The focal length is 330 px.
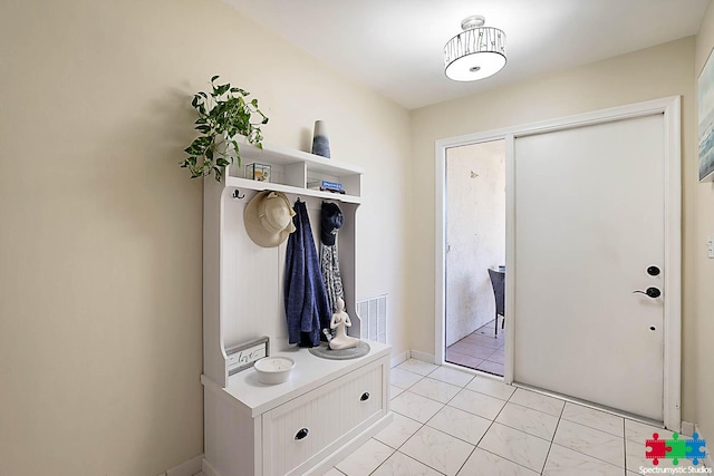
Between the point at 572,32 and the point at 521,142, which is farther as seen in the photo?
the point at 521,142

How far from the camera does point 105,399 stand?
1420 millimetres

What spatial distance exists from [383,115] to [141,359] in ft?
8.25

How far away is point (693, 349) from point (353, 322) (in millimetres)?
2099

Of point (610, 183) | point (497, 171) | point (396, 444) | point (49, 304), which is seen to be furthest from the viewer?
point (497, 171)

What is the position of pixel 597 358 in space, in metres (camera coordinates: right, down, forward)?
(1.73, 0.87, 2.36)

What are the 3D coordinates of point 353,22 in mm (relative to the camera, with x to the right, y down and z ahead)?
(-23, -1274, 1944)

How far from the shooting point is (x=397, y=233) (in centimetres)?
312

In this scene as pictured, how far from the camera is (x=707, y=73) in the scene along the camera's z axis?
1634mm

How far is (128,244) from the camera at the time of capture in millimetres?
1486

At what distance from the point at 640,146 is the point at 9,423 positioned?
11.7 feet

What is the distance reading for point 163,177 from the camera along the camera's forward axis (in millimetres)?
1582

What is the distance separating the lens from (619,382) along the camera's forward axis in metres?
2.28

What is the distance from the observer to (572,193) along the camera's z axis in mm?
2438

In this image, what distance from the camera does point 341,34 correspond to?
6.74ft

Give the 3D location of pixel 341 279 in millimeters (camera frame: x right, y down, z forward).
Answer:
(-112, 306, 2439)

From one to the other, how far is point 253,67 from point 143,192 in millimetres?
995

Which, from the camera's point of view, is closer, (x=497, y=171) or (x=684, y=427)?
(x=684, y=427)

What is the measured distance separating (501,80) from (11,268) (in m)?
3.14

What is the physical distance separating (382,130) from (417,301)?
64.8 inches

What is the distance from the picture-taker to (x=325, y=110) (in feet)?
7.93

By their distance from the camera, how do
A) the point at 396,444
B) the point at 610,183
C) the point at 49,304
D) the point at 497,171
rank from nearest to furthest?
1. the point at 49,304
2. the point at 396,444
3. the point at 610,183
4. the point at 497,171
